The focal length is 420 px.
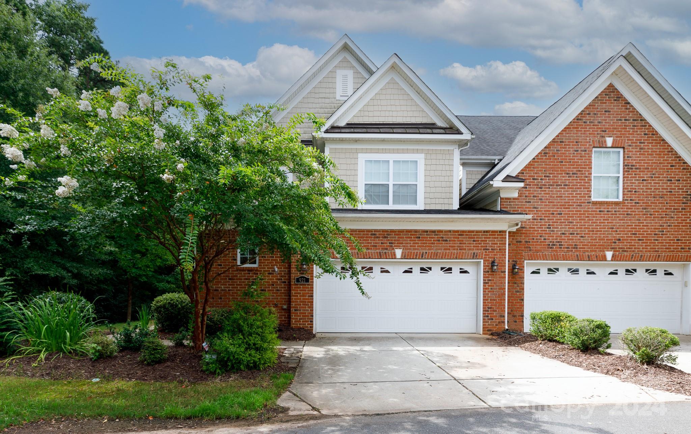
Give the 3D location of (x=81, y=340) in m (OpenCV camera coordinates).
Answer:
(-5.02, 2.34, 7.97)

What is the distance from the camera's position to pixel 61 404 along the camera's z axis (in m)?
5.56

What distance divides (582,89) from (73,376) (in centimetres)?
1387

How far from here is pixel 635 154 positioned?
1201 cm

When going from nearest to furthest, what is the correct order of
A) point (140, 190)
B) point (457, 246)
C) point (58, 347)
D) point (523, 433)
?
1. point (523, 433)
2. point (140, 190)
3. point (58, 347)
4. point (457, 246)

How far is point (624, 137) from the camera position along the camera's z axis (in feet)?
39.4

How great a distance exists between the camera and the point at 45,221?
22.1 ft

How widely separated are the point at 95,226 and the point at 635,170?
13.4 meters

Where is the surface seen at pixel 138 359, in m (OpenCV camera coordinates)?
(-3.69, 2.53, 7.46)

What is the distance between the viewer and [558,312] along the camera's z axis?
1007 cm

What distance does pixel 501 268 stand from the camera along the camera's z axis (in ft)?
38.0

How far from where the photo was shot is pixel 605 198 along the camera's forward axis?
1205 centimetres

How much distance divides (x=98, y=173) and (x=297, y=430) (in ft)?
14.5

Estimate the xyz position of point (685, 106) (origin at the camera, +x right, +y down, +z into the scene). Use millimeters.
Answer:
(9824, -3184, 12117)

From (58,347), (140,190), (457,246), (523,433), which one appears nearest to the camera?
(523,433)

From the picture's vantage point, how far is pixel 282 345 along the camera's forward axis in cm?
985

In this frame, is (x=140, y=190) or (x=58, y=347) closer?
(x=140, y=190)

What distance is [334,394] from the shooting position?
6.33 metres

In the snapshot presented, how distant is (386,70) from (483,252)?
20.0 feet

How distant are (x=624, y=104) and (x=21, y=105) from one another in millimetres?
19224

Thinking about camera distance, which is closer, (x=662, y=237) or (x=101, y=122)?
(x=101, y=122)

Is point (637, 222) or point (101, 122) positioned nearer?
point (101, 122)

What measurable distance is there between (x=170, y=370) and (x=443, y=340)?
6.60 metres
